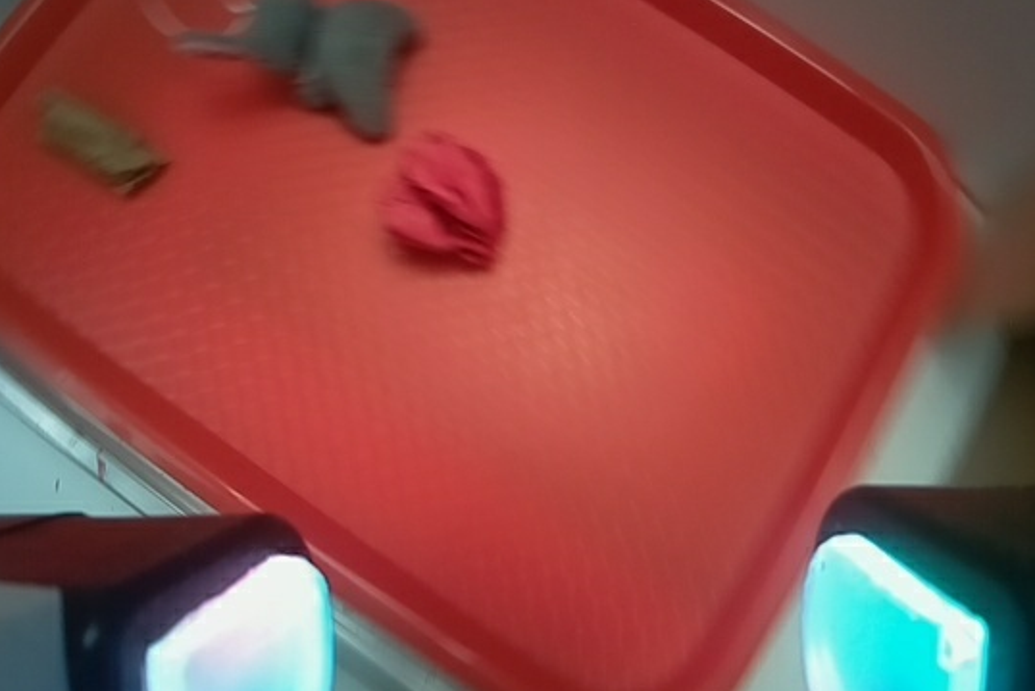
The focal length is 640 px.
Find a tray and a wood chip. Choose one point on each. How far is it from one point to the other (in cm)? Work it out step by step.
Tray: at (730, 299), depth ≈ 28.9 cm
Wood chip: at (100, 143), depth ≈ 27.9 cm
Offset in the image plane ≈ 29.8 cm
Depth offset = 28.9 - 27.9 = 1.0 cm
Total distance = √(offset in the image plane² + depth offset²) = √(29.8² + 1.0²) = 29.8 cm
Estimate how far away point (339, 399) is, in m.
0.269
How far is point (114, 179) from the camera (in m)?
0.279
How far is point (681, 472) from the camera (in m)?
0.275
